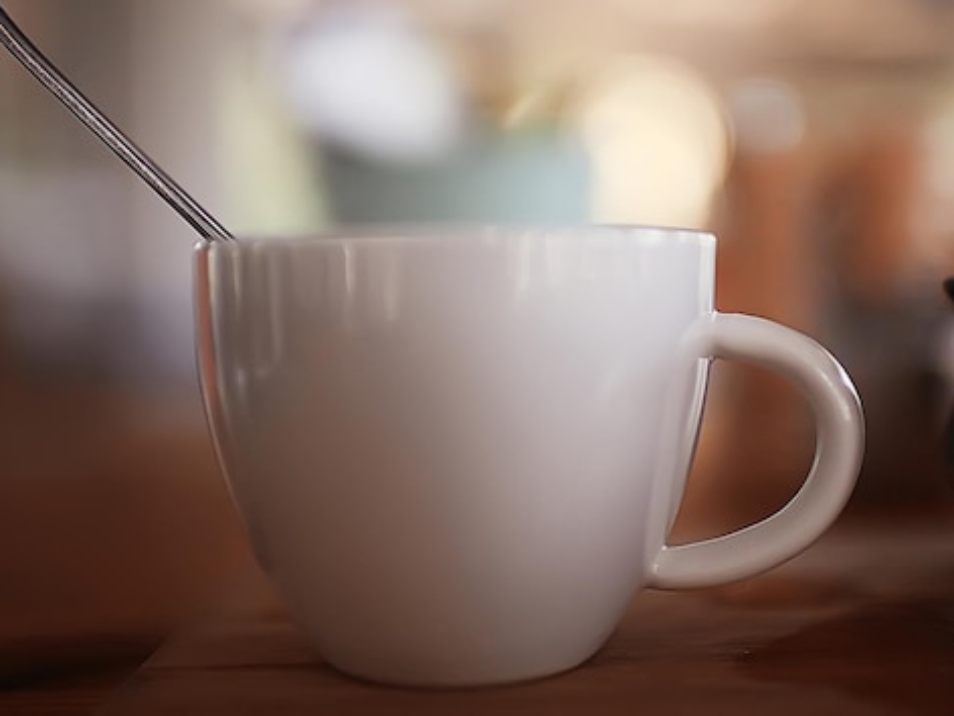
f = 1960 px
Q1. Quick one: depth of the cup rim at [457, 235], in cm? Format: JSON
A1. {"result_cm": 31.8}

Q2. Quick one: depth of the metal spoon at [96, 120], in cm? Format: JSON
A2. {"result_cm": 36.5}

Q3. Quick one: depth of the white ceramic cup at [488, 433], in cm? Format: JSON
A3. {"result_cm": 32.0}

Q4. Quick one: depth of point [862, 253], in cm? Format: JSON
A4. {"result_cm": 45.6}

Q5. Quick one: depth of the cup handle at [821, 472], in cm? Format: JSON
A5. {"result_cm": 34.9}

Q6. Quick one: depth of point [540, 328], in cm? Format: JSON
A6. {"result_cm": 32.0}

